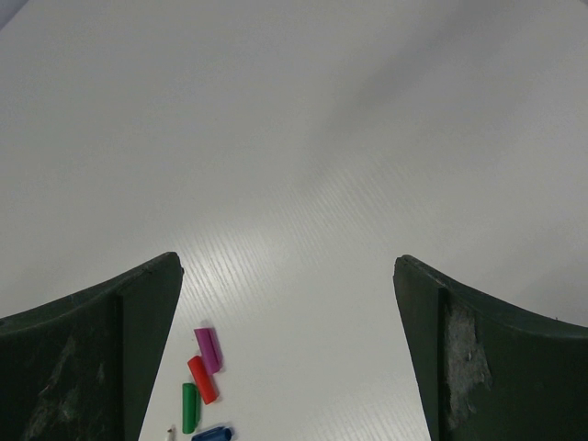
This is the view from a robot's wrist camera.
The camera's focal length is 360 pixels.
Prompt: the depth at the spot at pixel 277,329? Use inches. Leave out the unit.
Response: 12.2

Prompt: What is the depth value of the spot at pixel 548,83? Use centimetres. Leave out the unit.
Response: 25.9

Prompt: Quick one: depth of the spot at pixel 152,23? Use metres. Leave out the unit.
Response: 0.388

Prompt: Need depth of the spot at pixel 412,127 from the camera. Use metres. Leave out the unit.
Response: 0.288

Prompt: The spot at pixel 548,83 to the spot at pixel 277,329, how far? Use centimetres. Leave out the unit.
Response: 28.3

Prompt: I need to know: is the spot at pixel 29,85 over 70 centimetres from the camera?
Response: nope

